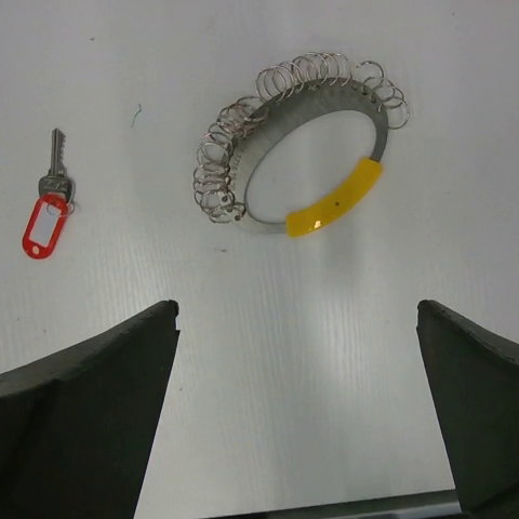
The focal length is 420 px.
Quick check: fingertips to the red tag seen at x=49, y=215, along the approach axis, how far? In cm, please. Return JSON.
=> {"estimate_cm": 13.1}
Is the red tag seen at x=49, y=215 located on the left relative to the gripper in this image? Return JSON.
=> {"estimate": true}
